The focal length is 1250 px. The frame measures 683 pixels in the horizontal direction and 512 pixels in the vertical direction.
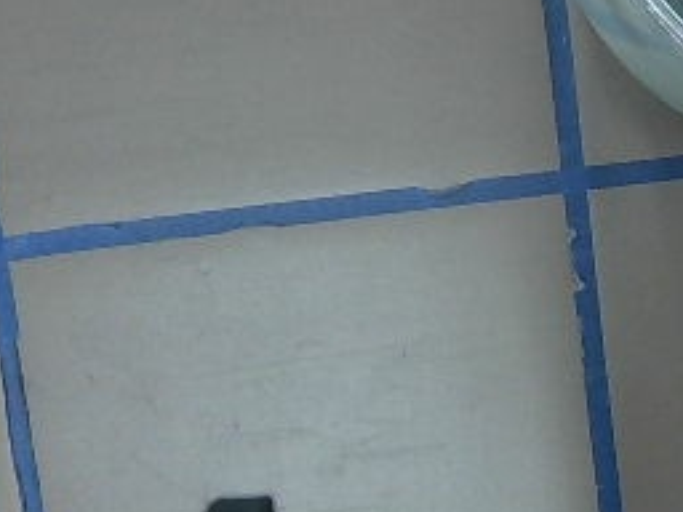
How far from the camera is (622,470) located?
51.4 centimetres

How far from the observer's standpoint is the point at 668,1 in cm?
37.4

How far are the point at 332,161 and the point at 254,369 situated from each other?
0.092m

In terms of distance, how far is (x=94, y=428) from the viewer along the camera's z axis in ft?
1.784

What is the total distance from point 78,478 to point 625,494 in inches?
8.95

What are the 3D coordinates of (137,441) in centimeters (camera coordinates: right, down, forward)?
(-8.3, 7.7, 54.2)

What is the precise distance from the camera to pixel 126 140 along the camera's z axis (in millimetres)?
530

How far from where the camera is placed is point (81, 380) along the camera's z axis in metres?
0.542

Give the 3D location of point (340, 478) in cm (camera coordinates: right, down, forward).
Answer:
(0.0, 9.3, 53.1)

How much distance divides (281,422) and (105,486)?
0.255 ft

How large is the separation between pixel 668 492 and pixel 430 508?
10.0cm

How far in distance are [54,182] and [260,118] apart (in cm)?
8.7

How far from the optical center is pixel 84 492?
547 millimetres

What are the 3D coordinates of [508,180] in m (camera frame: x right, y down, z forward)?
(0.068, -0.031, 0.509)

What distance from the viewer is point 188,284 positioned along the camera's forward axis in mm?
532

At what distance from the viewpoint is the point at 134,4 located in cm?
52.3

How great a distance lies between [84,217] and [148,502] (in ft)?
0.398

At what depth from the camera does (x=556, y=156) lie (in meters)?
0.505
